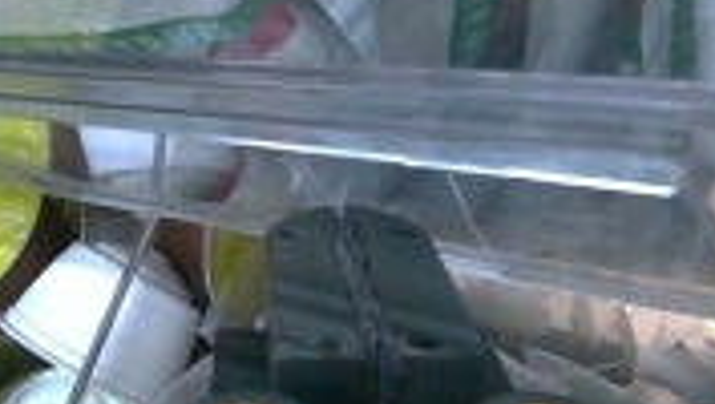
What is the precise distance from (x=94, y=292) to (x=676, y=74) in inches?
5.58

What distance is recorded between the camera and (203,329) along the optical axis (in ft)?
0.689

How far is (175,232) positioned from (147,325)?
0.026 metres

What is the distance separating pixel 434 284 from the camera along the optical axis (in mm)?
94

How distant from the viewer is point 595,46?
114 millimetres

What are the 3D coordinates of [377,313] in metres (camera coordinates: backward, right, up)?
(-0.088, 0.002, -0.011)

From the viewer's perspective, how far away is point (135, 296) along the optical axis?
0.664 feet

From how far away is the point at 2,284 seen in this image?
213 mm

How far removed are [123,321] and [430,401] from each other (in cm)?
13.5

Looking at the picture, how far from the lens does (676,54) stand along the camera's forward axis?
109 mm

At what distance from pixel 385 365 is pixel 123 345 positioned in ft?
0.434

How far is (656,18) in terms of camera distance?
0.109 meters

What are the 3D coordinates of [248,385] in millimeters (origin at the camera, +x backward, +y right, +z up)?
(-85, -11, -18)

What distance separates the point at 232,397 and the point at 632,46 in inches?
2.87

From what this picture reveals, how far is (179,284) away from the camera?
0.702 ft

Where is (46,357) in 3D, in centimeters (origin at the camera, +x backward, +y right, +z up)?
(-20.0, -7.4, -3.7)

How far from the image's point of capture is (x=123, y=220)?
8.55 inches
